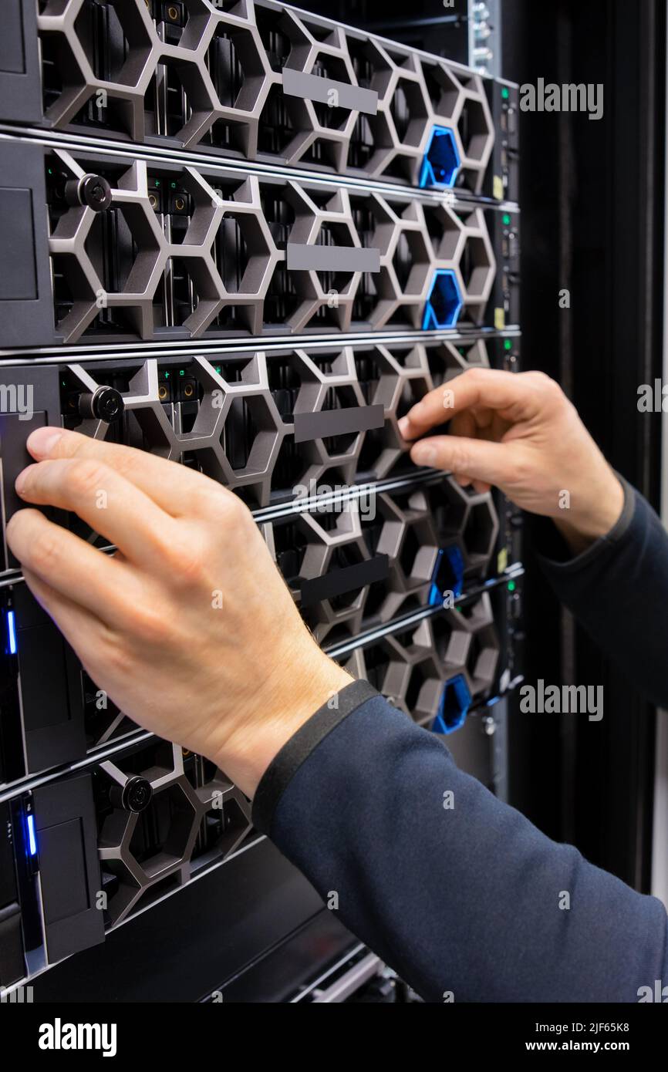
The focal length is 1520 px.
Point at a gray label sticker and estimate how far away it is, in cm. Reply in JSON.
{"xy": [329, 91], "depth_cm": 80.1}
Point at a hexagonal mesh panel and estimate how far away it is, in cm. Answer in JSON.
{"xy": [252, 255], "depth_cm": 77.5}
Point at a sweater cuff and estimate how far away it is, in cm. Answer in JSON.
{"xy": [304, 750], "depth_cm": 67.0}
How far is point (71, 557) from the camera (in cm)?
63.9
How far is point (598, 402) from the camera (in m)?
1.102
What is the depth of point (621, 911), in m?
0.699
